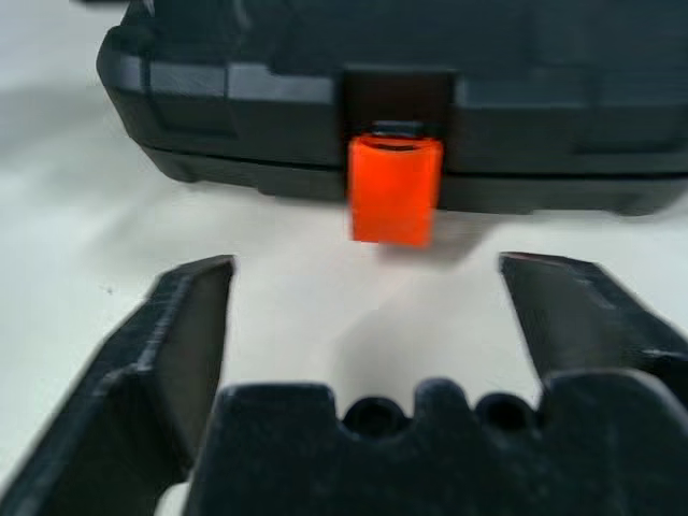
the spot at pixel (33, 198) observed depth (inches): 7.7
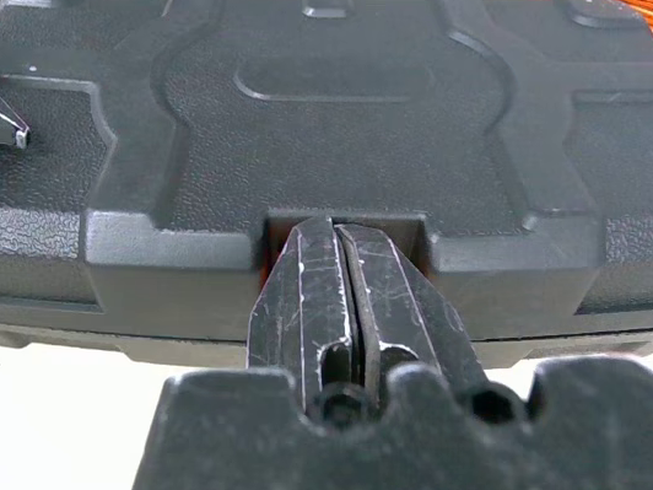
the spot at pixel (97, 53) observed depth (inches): 5.6
